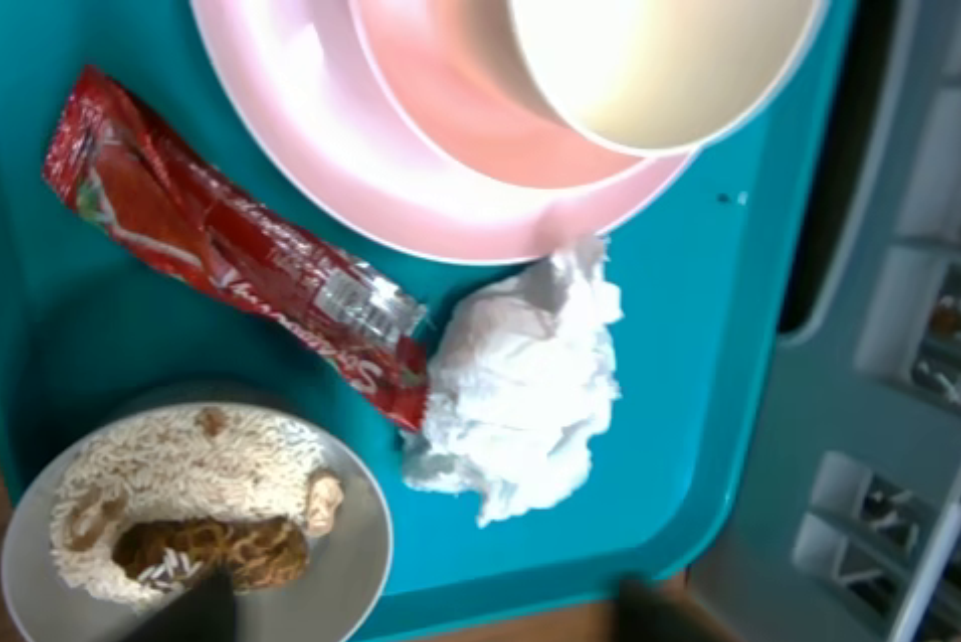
> Tell me, which is farther from the gripper's fingertips: the white tissue or the red white-printed wrapper?
the red white-printed wrapper
> Given the pale pink bowl located at <513, 143>, is the white tissue down or up from it in the picture?
down
> To reach the pale pink bowl located at <513, 143>, which way would the red white-printed wrapper need to slide across the image, right or left?
right
